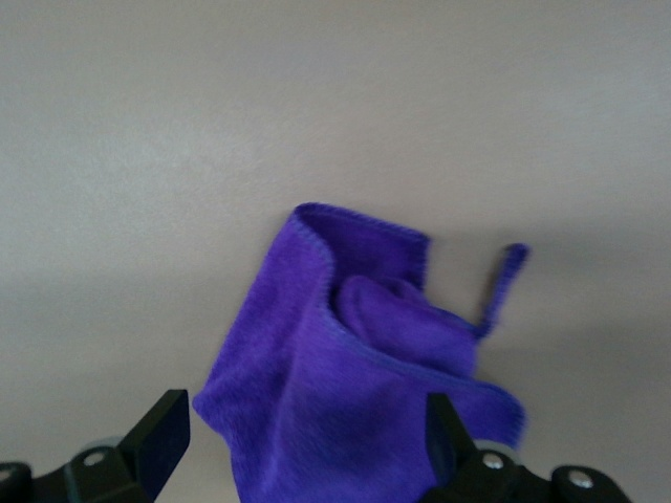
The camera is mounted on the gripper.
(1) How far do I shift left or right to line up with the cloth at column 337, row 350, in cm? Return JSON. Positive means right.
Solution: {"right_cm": 1.0}
